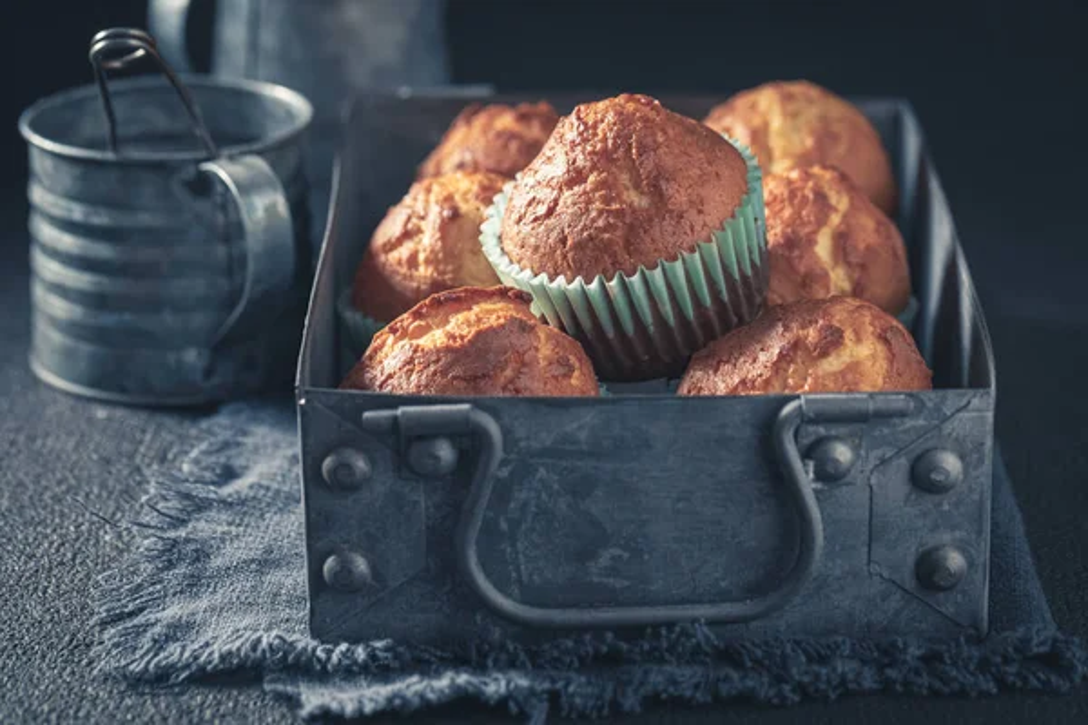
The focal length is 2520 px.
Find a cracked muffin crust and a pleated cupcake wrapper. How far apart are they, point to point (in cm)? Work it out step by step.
Cracked muffin crust: pixel (474, 350), depth ~ 68.3 cm
Pleated cupcake wrapper: pixel (651, 296), depth ~ 72.3 cm
Difference in the image plane ~ 5.2 cm
Depth difference = 72.3 - 68.3 = 4.0 cm
Total distance = sqrt(difference in the image plane**2 + depth difference**2) = sqrt(5.2**2 + 4.0**2) = 6.6 cm
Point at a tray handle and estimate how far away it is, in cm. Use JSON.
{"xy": [635, 613], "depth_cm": 66.8}
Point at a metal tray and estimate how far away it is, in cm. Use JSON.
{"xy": [646, 463], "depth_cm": 65.5}
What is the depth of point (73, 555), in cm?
75.4
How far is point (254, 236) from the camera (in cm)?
80.1
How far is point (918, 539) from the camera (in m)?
0.67
